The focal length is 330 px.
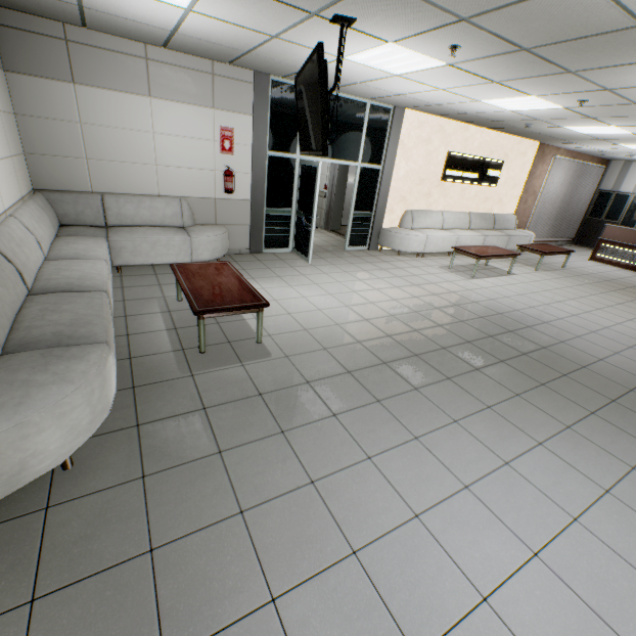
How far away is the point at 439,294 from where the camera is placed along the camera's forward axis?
6.12m

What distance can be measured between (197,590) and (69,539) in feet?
2.56

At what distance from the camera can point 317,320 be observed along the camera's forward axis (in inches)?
179

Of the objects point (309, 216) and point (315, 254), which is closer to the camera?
point (309, 216)

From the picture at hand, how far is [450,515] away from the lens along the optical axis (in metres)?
2.16

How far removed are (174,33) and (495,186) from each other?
9392 millimetres

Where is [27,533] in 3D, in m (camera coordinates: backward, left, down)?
(-1.77, 1.58, 1.17)

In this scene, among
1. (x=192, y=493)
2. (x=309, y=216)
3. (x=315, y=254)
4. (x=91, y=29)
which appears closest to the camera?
(x=192, y=493)

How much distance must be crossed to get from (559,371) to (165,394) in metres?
4.48

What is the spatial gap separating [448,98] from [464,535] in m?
6.88

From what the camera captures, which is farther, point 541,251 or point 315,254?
point 541,251

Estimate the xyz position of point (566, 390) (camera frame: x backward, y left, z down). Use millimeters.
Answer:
(-3693, -2789, 808)

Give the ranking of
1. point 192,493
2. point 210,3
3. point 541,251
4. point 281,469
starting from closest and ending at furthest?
point 192,493 < point 281,469 < point 210,3 < point 541,251

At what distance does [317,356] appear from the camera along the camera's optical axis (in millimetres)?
3722

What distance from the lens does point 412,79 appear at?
5.06 metres

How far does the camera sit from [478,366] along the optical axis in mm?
3932

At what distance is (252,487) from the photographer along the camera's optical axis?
2174 mm

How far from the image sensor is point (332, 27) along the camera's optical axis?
3.48 m

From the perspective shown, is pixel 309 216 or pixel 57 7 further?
pixel 309 216

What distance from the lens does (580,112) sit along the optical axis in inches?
232

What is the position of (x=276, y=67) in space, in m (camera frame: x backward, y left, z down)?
(-5.38, 0.69, -4.12)

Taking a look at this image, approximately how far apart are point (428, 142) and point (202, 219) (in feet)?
19.4

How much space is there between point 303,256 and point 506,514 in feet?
19.3
